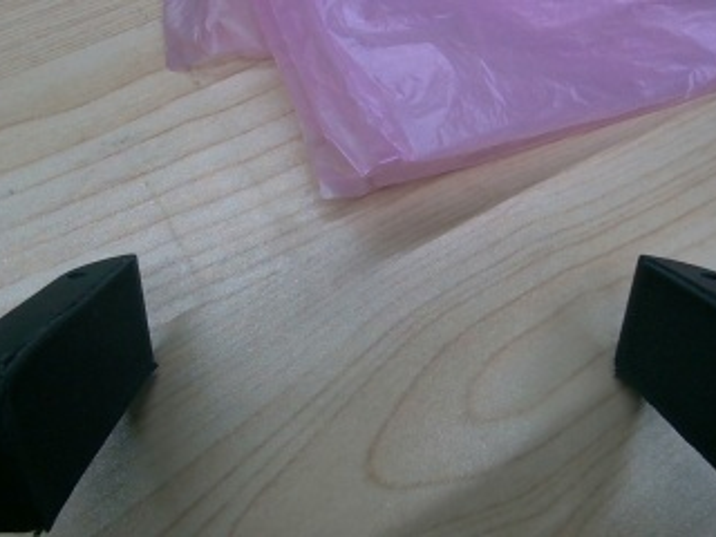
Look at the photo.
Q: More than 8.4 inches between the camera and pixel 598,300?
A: no
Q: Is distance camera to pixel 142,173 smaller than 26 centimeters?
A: yes
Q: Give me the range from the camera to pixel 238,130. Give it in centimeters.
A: I'd say 11.9 centimeters.
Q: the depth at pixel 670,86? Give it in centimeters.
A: Roughly 12.9 centimeters.
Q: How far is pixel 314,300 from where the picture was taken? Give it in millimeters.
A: The depth is 102 millimeters.
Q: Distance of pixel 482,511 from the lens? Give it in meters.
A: Maybe 0.087 meters.
